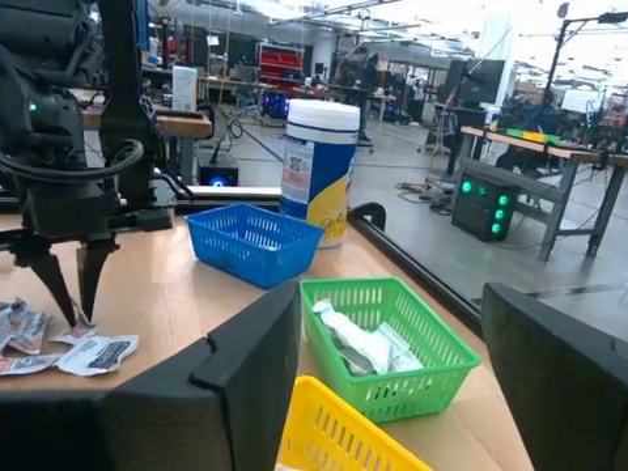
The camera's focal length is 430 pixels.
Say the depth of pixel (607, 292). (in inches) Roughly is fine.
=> 94 inches.
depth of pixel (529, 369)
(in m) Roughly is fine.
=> Roughly 0.08 meters from the viewpoint.
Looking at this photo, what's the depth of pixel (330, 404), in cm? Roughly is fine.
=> 27 centimeters, roughly.
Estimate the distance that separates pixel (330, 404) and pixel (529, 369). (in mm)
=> Around 209 millimeters.
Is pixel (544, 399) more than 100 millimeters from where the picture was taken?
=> no
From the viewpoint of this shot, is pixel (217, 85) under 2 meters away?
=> no
